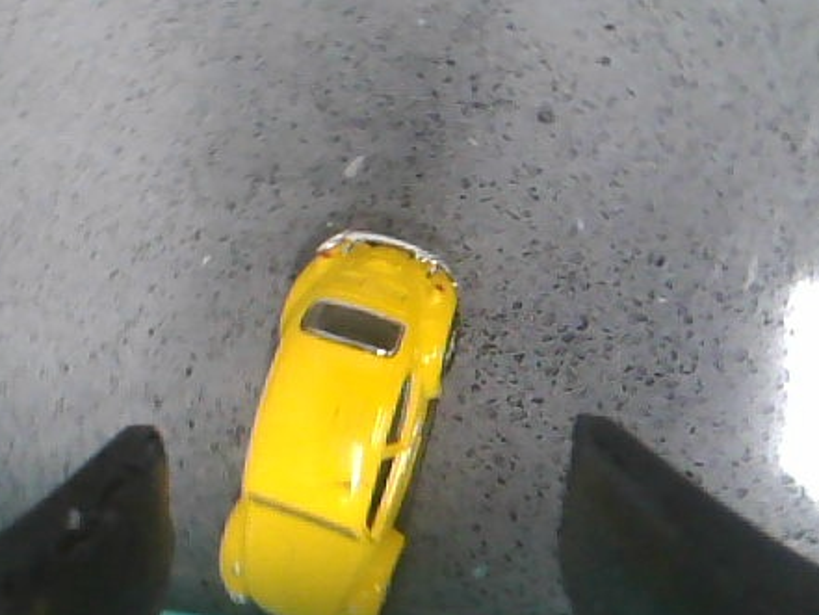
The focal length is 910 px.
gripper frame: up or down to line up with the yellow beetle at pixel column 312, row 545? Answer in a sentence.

In the gripper's frame, pointing straight at the yellow beetle at pixel column 312, row 545 requires the gripper to move down.

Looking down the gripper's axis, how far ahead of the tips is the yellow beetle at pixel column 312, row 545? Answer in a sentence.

Only counting the approach direction, the yellow beetle at pixel column 312, row 545 is forward of the fingertip plane by 9.1 centimetres.

